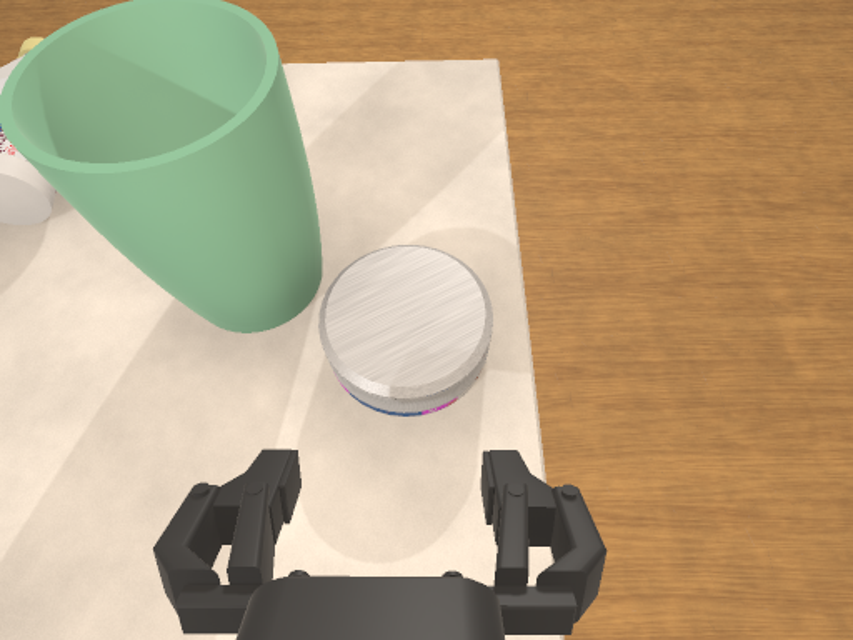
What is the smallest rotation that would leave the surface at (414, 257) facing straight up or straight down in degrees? approximately 0°
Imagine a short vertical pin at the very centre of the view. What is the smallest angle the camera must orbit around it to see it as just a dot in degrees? approximately 28°
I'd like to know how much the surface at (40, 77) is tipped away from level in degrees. approximately 90°
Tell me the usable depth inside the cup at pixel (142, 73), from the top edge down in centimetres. approximately 12 cm
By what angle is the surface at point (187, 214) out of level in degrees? approximately 89°
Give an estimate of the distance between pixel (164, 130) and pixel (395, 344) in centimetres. approximately 15 cm
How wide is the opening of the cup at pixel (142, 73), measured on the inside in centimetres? approximately 9 cm
